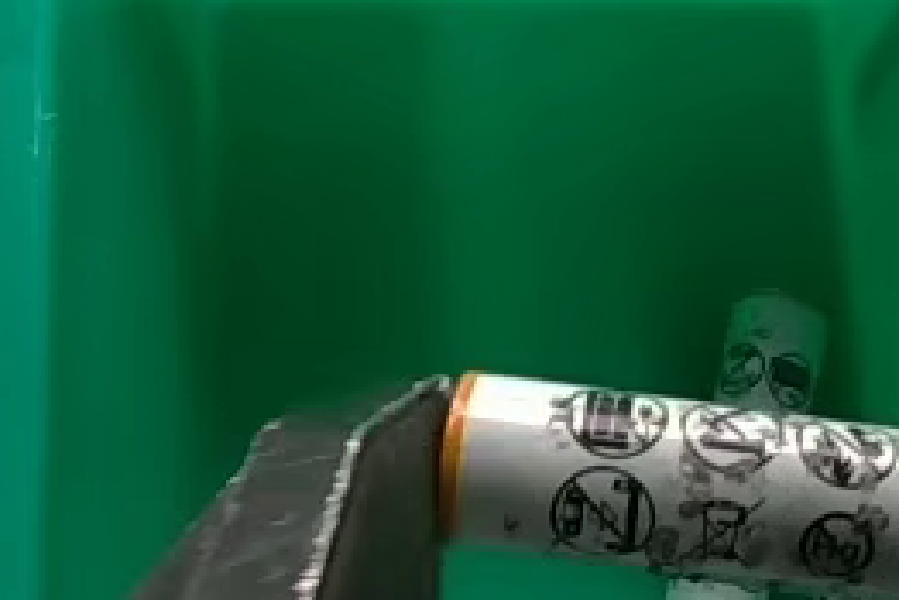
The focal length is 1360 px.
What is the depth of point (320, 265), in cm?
21.3
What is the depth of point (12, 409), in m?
0.116
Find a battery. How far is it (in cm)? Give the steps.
Position in the image: (756, 492)
Endpoints: (747, 584), (769, 414)
Size in the image = √((769 − 747)² + (584 − 414)²) = 171 px
True size ≈ 1.3 cm
Distance = focal length × true size / size in the image = 1360 × 1.3 / 171 = 10.3 cm
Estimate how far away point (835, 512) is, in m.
0.103
